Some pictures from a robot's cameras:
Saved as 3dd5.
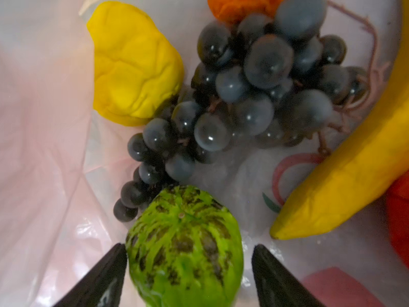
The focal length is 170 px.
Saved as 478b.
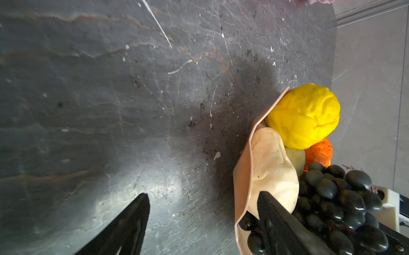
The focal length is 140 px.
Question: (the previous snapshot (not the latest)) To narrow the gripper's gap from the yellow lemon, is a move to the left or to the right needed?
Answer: left

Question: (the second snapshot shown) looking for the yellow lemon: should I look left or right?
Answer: right

